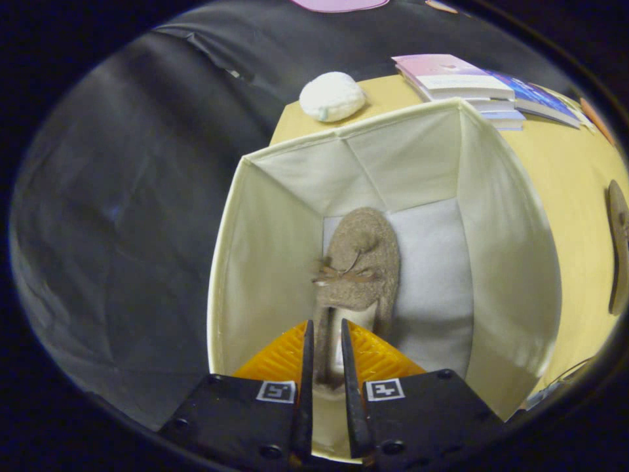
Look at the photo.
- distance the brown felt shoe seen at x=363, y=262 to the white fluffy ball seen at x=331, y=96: 34.6 cm
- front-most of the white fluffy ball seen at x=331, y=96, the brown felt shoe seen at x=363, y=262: the brown felt shoe
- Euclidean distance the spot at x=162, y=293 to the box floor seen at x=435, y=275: 43.8 cm
